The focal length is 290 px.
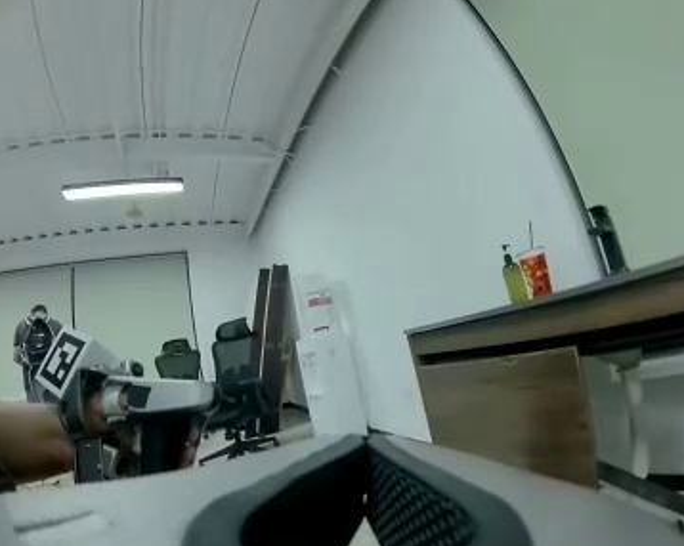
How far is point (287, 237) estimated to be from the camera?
10.402 feet

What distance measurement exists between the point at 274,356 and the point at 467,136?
258.6 cm

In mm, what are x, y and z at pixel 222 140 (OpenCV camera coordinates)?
(-1222, -1355, 2732)

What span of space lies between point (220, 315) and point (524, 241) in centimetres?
407.8

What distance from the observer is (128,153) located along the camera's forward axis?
227.1 cm

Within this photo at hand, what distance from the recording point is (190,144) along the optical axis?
8.426 feet

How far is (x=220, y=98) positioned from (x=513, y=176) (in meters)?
2.44

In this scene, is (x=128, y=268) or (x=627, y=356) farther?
(x=128, y=268)

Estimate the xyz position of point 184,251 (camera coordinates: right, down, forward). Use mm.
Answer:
(-2400, -354, 4145)

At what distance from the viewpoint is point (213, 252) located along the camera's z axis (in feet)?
14.20

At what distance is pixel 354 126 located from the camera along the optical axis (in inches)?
75.63

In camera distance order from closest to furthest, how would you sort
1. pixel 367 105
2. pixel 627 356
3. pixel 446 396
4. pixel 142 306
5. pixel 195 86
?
pixel 627 356
pixel 446 396
pixel 367 105
pixel 195 86
pixel 142 306

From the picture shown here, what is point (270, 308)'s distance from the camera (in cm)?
304.8

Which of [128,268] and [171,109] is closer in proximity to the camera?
[171,109]

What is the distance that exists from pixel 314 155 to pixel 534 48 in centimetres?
190.3

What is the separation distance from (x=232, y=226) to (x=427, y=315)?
398.5 centimetres

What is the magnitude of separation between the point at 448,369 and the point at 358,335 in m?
1.46

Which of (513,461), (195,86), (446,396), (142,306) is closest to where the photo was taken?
(513,461)

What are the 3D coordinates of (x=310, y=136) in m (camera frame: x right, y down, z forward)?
(-0.301, -1.262, 2.546)

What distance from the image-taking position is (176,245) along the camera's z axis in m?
4.11

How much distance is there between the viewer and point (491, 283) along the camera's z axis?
110.5 centimetres

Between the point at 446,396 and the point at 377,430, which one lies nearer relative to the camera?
the point at 446,396

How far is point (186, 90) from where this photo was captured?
207.5cm
